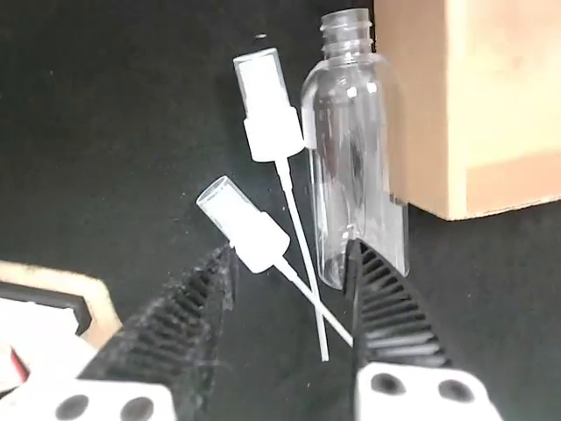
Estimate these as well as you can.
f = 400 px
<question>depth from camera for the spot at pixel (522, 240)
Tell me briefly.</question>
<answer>9.2 inches from the camera.</answer>
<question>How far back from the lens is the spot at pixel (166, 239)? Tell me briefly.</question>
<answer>Around 7.2 inches.</answer>
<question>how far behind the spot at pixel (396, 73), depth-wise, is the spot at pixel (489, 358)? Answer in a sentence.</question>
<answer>The spot at pixel (489, 358) is farther by 3.5 inches.</answer>
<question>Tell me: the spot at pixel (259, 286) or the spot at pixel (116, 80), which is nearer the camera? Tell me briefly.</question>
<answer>The spot at pixel (116, 80).</answer>
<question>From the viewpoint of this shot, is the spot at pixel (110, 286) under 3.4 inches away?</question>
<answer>nope</answer>
